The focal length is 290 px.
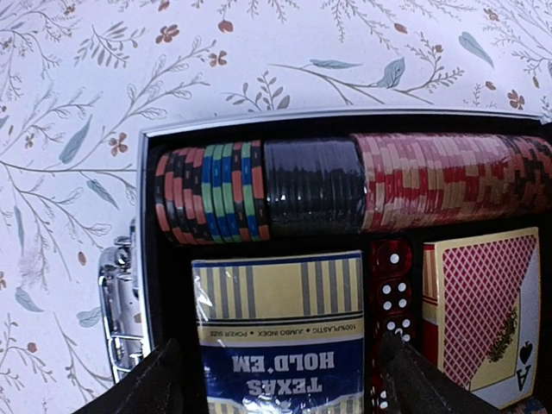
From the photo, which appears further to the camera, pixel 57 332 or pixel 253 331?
pixel 57 332

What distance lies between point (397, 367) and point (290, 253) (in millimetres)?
57

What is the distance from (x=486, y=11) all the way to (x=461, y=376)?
24.9 centimetres

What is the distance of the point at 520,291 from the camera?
0.099 meters

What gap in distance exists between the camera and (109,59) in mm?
160

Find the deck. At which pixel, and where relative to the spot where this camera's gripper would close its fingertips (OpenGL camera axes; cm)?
(280, 319), offset (0.0, 1.0, -1.0)

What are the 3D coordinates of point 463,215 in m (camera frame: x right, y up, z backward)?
(0.075, -0.004, -0.102)

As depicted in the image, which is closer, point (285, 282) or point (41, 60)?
point (285, 282)

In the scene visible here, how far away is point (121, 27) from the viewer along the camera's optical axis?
16.4cm

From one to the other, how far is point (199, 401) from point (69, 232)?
4.68 inches

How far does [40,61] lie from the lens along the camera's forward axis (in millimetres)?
166

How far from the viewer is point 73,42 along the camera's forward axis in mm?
166

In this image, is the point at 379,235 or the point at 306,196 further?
the point at 379,235

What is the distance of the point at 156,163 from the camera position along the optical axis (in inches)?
4.13

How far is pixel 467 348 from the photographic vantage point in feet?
0.321

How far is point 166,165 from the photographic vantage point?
0.329 ft

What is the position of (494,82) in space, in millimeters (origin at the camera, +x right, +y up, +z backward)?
(143, 81, -146)

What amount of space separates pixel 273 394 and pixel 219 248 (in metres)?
0.064
